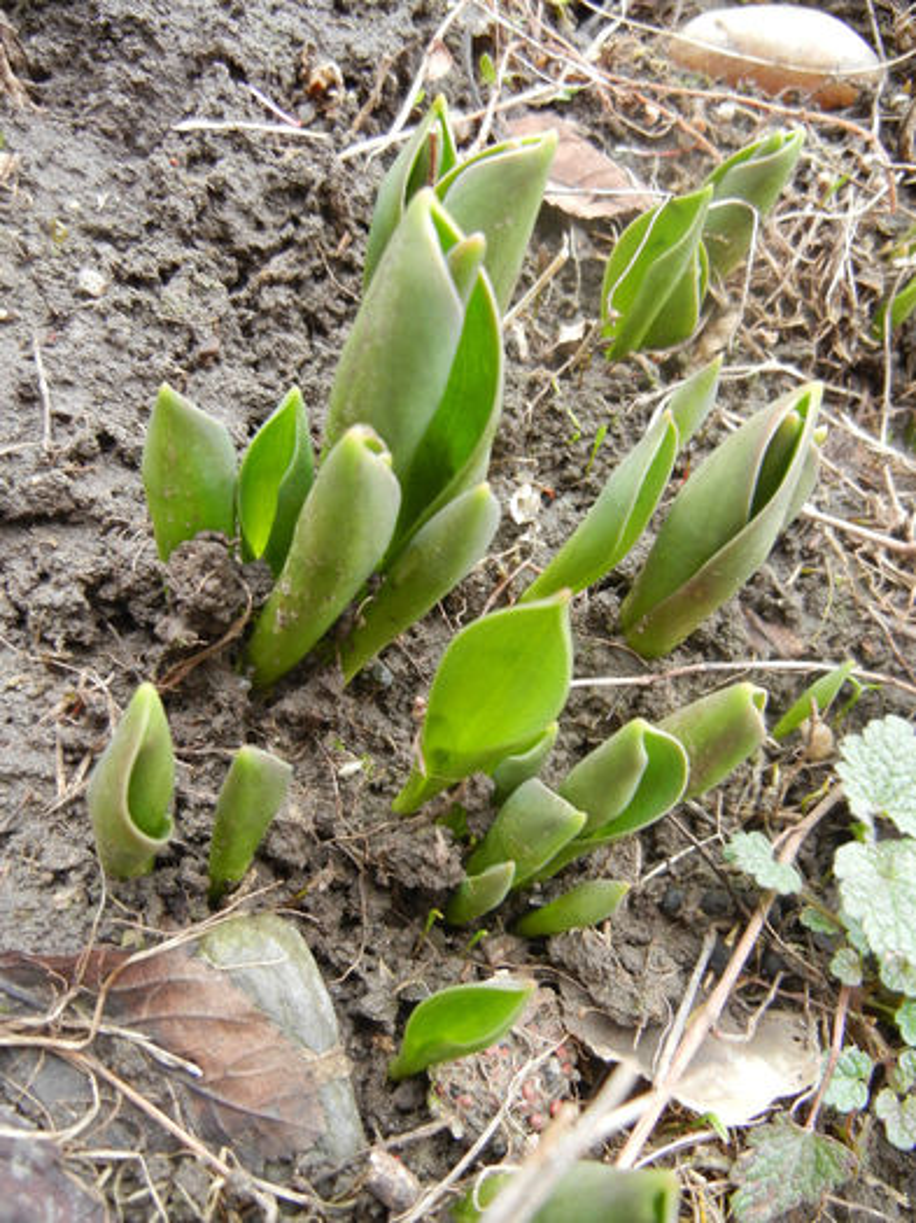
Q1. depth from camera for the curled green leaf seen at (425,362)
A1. ~267 mm.

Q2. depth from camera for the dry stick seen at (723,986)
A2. ~342 mm.

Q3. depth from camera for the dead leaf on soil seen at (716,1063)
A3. ~336 mm.

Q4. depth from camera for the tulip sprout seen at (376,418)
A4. ~277 mm.

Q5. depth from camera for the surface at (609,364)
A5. ~425 mm.

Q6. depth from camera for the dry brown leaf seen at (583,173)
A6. ~449 mm.

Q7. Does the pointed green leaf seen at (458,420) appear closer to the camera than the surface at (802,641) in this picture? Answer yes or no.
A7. Yes.

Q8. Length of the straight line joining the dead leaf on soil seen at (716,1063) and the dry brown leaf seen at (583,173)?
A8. ~248 mm.

